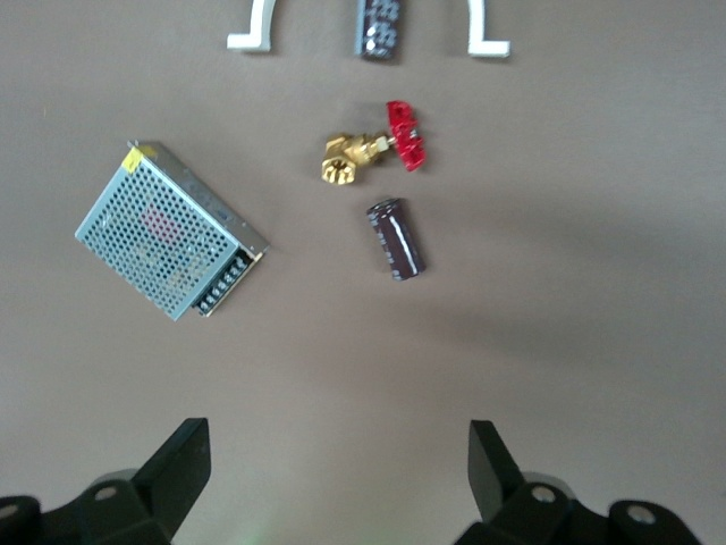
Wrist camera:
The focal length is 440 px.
Which direction, right or left, takes the gripper closer to the dark electrolytic capacitor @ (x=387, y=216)? Answer in JSON.
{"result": "right"}
Would a person carrying the white curved bracket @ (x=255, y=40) over to the red valve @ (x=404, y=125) have to move it toward the right or the left side of the photo? Answer in JSON.
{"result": "right"}
Image-space vertical direction needed to move the red valve onto the white curved bracket: up or down? Answer in JSON.
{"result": "up"}
